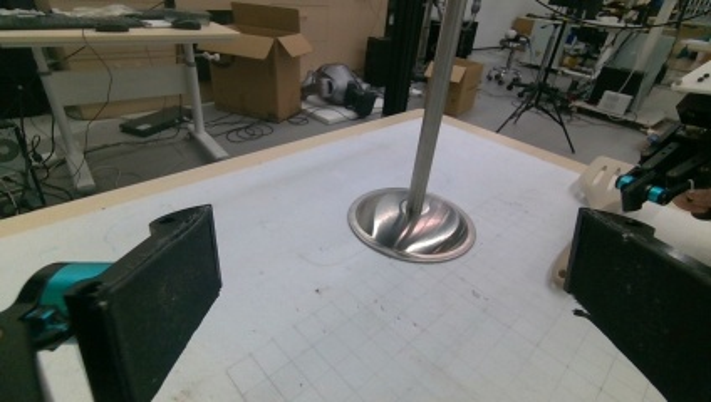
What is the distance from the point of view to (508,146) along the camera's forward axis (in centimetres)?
68.7

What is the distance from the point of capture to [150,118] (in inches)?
80.86

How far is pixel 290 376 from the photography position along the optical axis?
0.257 m

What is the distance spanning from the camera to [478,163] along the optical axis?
1.948ft

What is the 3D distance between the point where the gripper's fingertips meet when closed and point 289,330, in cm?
20.9

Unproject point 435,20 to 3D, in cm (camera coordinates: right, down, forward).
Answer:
(74.5, -169.8, 340.9)

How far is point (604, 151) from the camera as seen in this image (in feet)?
7.935

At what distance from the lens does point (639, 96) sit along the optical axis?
2.969 m

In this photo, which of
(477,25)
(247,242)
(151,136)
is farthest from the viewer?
(477,25)

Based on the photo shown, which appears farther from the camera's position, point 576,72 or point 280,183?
point 576,72

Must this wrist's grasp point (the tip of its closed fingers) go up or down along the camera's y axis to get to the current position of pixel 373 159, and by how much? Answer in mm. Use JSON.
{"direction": "up", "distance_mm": 72}

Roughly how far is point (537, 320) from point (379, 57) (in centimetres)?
291.3

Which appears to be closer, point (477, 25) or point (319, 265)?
point (319, 265)

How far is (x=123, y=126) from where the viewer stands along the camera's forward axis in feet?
6.424

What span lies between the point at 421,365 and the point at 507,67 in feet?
12.866

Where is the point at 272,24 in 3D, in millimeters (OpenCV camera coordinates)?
(-499, -1059, 2167)

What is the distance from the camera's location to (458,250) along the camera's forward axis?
15.34 inches

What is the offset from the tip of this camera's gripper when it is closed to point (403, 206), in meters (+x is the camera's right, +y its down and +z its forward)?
(0.048, -0.001, 0.330)

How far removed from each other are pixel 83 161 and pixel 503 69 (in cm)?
351.4

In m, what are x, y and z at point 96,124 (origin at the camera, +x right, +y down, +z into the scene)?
(-1.463, -0.431, 2.035)

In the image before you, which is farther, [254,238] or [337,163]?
[337,163]

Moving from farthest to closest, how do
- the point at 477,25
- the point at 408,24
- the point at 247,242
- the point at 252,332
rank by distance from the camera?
the point at 477,25 → the point at 408,24 → the point at 247,242 → the point at 252,332

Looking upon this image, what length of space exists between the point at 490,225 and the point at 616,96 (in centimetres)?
329.9

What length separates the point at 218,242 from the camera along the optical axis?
372 mm

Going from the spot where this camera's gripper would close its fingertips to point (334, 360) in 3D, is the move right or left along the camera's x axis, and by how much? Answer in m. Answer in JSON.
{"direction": "left", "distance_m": 0.025}

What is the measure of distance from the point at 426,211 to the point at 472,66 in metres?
2.526

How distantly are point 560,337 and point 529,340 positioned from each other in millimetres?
31
